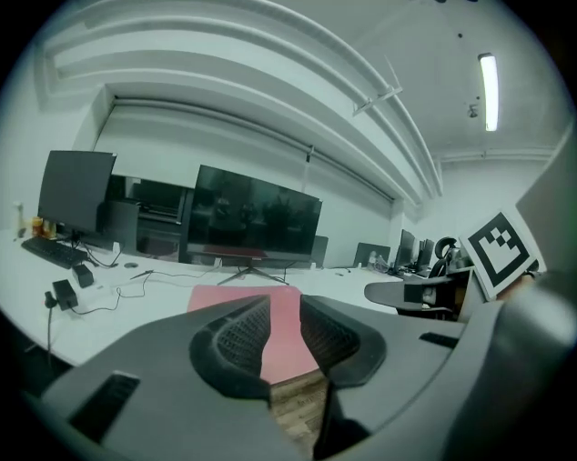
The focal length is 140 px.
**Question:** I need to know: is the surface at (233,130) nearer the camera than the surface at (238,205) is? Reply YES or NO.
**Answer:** NO.

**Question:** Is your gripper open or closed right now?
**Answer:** It is open.

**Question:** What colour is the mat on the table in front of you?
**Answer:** The mat is pink.

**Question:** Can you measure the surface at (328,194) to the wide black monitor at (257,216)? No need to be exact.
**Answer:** 100 cm.

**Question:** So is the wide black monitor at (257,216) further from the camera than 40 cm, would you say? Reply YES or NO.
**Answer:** YES.

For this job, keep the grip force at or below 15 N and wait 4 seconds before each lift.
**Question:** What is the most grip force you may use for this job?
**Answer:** The grip force may be at most 15 N.

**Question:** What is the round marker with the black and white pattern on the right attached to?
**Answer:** The marker is square, not round.

